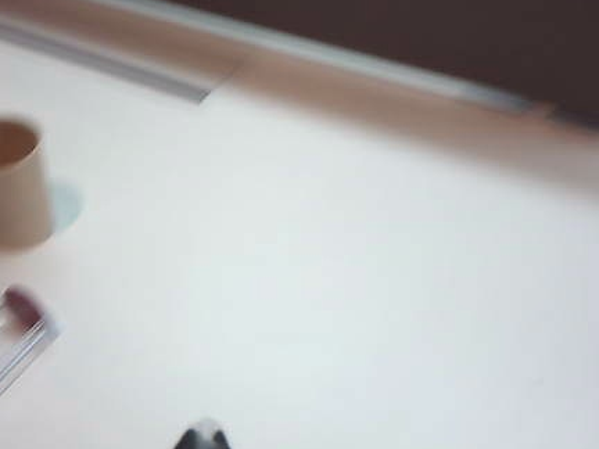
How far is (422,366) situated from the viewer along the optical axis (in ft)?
1.468

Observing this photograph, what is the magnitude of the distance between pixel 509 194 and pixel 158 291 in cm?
32.0

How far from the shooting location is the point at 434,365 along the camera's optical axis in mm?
449

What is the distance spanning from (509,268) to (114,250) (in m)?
0.317

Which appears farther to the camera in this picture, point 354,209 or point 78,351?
point 354,209

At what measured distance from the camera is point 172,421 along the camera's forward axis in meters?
0.407

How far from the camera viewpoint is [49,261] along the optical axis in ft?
1.622

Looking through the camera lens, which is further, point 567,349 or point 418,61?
point 418,61

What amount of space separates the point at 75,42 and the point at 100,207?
0.298 m

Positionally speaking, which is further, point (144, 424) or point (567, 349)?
point (567, 349)

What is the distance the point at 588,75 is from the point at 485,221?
0.178m

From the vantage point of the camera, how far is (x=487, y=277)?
0.507 metres

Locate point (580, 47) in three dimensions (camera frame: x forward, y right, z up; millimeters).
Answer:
(580, 253, 160)

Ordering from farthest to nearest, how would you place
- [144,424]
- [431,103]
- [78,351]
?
[431,103] → [78,351] → [144,424]

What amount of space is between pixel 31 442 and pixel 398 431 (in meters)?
0.229

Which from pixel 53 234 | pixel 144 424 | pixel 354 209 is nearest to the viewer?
pixel 144 424

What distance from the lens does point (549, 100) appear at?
629 mm

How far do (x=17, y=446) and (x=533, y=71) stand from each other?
21.20 inches

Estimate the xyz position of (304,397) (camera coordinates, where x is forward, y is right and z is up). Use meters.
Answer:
(0.426, 0.003, -0.114)

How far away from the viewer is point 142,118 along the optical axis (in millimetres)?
634

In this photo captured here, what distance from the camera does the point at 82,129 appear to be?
617 millimetres

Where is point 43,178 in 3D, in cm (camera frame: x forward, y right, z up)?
(47.2, -19.6, 3.5)

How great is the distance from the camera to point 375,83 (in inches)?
27.53
